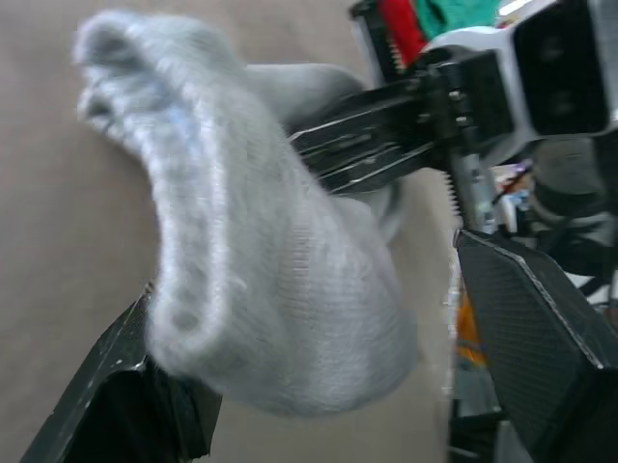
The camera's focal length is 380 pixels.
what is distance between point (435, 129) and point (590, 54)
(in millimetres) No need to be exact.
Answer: Roughly 48 mm.
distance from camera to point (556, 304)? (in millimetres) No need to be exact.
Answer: 65 mm, roughly.
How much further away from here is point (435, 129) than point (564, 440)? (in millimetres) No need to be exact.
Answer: Around 77 mm deeper.
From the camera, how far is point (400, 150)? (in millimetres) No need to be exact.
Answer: I'd say 139 mm.
